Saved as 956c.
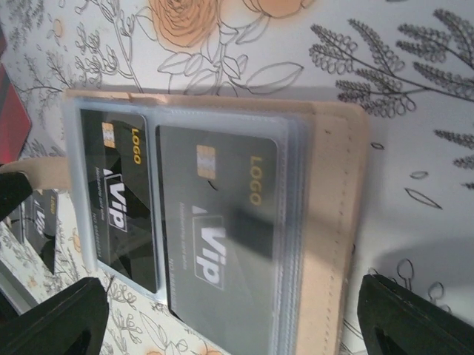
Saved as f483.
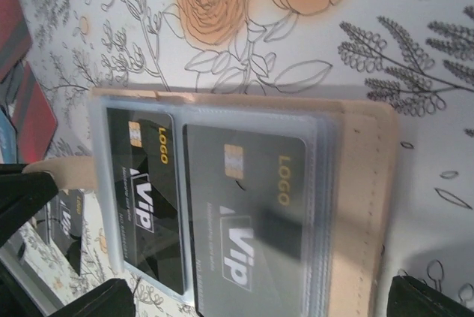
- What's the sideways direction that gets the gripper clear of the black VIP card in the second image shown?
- right
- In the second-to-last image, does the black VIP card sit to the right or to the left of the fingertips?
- left
